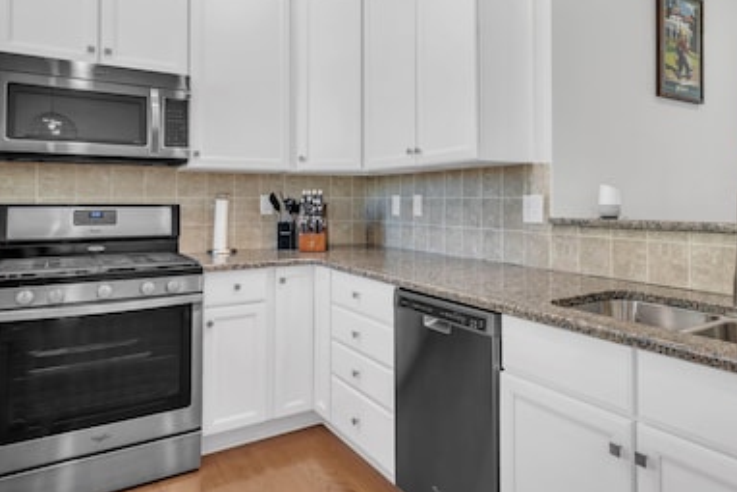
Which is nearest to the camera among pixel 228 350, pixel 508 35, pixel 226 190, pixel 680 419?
pixel 680 419

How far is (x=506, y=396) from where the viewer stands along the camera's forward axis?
160 cm

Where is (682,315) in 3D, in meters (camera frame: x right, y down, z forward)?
(0.98, 0.22, 1.60)

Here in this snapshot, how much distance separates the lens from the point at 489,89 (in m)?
2.14

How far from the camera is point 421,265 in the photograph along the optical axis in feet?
8.19

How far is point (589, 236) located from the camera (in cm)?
206

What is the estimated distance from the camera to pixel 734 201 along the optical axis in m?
3.06

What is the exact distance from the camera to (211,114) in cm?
286

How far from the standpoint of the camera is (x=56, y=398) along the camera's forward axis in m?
2.34

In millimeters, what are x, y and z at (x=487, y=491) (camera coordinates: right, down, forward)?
(376, 744, 1700)

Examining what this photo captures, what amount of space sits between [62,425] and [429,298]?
1527 mm

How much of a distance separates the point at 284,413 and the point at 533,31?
215 cm

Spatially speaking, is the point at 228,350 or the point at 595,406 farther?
the point at 228,350

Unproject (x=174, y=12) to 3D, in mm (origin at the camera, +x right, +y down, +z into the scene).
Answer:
(-925, -1149, 2728)

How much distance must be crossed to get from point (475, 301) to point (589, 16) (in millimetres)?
1520

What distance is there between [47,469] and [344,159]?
1.83 m

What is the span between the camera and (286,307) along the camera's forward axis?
2790 mm

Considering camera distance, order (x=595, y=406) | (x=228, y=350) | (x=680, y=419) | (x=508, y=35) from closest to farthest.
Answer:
(x=680, y=419)
(x=595, y=406)
(x=508, y=35)
(x=228, y=350)

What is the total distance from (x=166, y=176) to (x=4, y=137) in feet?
2.50

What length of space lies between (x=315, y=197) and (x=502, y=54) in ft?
4.63

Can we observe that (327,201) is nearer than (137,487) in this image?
No

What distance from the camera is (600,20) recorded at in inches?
91.6

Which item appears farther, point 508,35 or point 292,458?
point 292,458
